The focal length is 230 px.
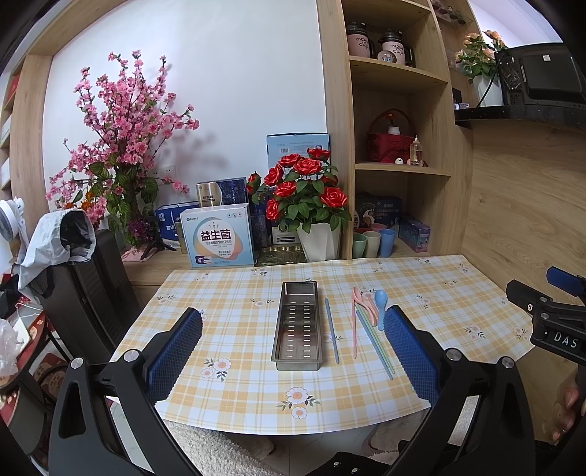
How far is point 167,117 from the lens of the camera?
777 mm

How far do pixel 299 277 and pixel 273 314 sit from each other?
0.200m

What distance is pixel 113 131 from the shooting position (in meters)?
0.648

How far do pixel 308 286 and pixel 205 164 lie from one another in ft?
2.596

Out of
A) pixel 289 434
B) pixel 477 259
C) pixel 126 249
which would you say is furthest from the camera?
pixel 126 249

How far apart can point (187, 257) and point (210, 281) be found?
1.116ft

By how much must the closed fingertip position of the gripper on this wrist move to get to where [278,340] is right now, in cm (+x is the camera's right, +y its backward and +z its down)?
(-2.7, -31.9, 17.3)

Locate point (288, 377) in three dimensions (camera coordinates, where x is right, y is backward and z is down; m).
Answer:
(-0.006, -0.383, 0.261)

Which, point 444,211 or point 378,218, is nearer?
point 444,211

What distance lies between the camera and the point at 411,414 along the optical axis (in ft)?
0.895

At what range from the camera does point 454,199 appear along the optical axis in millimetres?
709

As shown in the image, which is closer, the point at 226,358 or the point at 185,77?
the point at 226,358

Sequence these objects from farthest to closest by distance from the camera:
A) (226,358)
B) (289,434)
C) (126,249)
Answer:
(126,249) → (226,358) → (289,434)

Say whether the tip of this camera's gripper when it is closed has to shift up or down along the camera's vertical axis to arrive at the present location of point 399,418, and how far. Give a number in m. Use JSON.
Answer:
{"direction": "down", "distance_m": 0.273}

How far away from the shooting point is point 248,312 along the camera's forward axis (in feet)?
1.899

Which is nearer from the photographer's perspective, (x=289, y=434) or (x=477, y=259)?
(x=289, y=434)

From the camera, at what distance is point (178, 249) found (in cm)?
106.2

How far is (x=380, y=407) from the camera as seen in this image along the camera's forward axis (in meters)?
0.296

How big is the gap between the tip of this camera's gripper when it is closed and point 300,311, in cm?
46.4

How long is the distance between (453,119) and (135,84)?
4.257 ft

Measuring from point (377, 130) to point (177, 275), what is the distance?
1055 mm

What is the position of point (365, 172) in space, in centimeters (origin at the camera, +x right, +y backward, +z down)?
(35.6, -101.1, -34.4)

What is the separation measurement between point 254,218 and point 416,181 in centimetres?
78.4

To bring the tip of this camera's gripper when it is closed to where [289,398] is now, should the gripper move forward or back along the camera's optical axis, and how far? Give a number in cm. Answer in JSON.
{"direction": "forward", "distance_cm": 20.7}

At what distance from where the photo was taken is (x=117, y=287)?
0.680m

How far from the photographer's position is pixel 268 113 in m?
0.922

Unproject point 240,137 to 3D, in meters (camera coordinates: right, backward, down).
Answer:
(-0.241, -0.964, -0.503)
